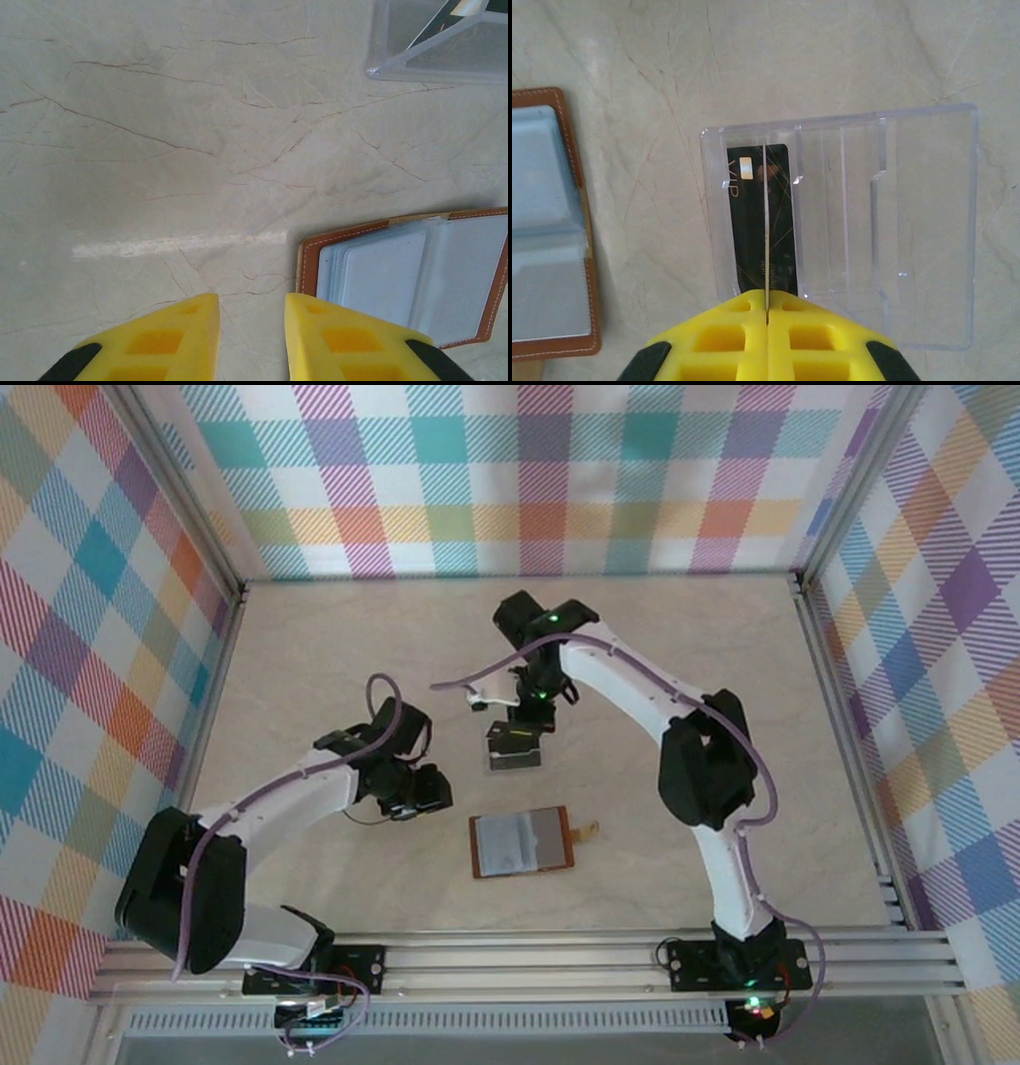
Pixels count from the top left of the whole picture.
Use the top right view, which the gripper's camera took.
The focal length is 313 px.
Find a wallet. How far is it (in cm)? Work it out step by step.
Position in the image: (543, 230)
Opposite edges: (557, 87), (557, 357)
Size in pixels = 357 - 87 = 270 px
Physical size ≈ 15.8 cm
Depth = focal length * physical size / size in pixels = 313 * 15.8 / 270 = 18.3 cm
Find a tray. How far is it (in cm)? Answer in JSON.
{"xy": [909, 223], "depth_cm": 18.8}
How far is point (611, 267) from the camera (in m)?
0.194
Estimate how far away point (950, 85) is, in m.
0.176
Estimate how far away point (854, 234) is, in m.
0.189
